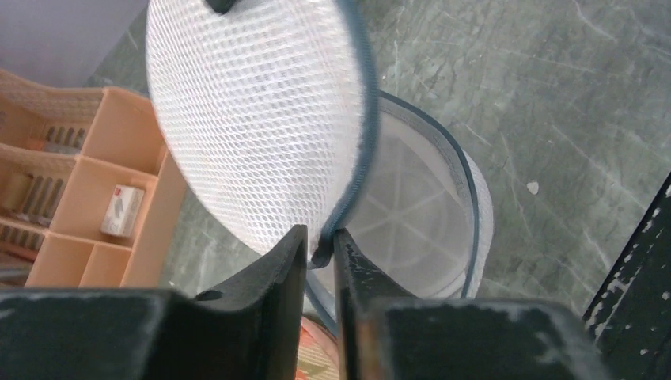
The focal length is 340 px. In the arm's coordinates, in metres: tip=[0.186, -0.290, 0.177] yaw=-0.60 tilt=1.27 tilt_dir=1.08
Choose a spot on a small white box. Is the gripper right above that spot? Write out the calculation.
Small white box: at (126, 195)
Where the gripper would land: (321, 232)
Offset right in the image ~ -0.278 m
Offset up in the image ~ 0.090 m
Image right, in the arm's axes = (cos(yaw), sin(yaw)) = (cos(-0.60), sin(-0.60)) = (0.825, -0.565)
Image up, in the arm's axes = (-sin(yaw), cos(yaw)) = (0.565, 0.825)
Move = offset right * image right + offset up * image up = -0.278 * (0.825, -0.565) + 0.090 * (0.565, 0.825) = (-0.178, 0.231) m
Goal = tip + move = (0.186, -0.290) + (-0.178, 0.231) = (0.008, -0.059) m
Distance to move = sqrt((-0.178)**2 + 0.231**2) = 0.292 m
Lined up (within 0.02 m)? 0.292 >= 0.02, so no
